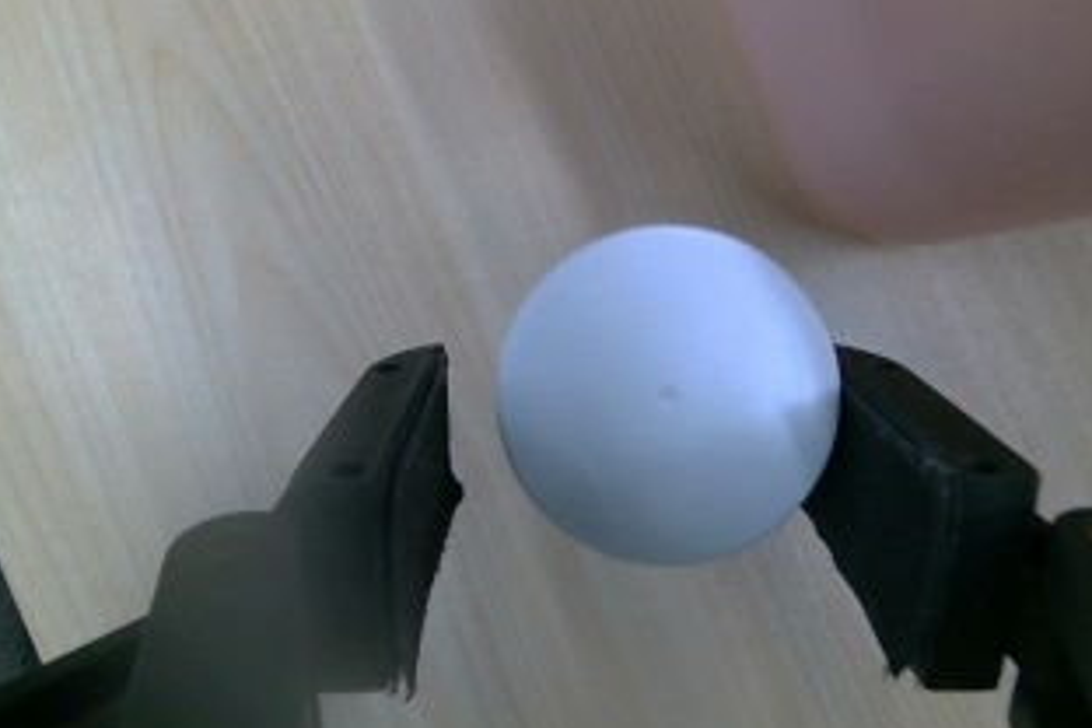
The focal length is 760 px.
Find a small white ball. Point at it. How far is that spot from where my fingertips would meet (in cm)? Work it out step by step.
Where the fingertips would meet: at (619, 400), depth: about 11.2 cm
Small white ball: at (670, 362), depth: about 8.5 cm
Forward = object depth - fingertip depth = 8.5 - 11.2 = -2.7 cm
Right of the fingertips: about 0.4 cm
Down from the fingertips: about -0.6 cm
Total distance = sqrt(forward^2 + right^2 + down^2) = sqrt((-2.7)^2 + 0.4^2 + (-0.6)^2) = 2.8 cm
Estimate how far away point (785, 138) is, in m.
0.141
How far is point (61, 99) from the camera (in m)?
0.151
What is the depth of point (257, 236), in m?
0.150
